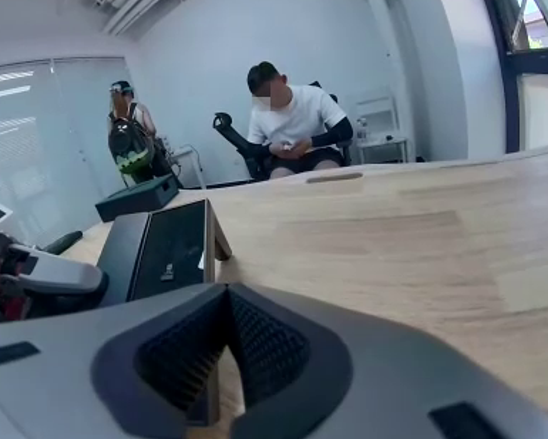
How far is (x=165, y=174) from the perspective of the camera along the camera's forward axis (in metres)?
1.70

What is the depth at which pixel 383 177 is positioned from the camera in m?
0.39

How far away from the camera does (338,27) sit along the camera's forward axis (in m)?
1.55

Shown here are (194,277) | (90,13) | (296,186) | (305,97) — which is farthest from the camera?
(90,13)

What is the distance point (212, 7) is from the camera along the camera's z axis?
166.5 centimetres

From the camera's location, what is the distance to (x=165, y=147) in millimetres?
1962

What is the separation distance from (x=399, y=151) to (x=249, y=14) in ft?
6.87

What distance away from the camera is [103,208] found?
540 mm

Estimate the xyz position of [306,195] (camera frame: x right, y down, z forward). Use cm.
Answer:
(6.1, -4.3, 40.3)

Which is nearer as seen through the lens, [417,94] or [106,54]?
[417,94]

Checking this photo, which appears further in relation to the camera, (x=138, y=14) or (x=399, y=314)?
(x=138, y=14)

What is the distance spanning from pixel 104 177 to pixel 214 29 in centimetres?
228.8

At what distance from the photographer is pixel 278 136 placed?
49.49 inches

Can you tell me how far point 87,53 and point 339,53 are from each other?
3063 mm

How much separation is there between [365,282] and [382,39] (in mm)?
1950

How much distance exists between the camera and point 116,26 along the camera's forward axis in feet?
5.35

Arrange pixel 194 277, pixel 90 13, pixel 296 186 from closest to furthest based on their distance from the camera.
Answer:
pixel 194 277, pixel 296 186, pixel 90 13

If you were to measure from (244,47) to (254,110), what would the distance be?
1363mm

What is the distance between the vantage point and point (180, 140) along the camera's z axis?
2.73 meters

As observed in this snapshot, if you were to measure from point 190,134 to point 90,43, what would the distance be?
1.94 m

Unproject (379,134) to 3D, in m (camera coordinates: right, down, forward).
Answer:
(0.971, -0.719, 1.796)

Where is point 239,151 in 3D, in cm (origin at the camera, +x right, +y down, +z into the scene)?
(-31.8, -64.9, 197.4)

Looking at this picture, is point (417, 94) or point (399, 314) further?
point (417, 94)
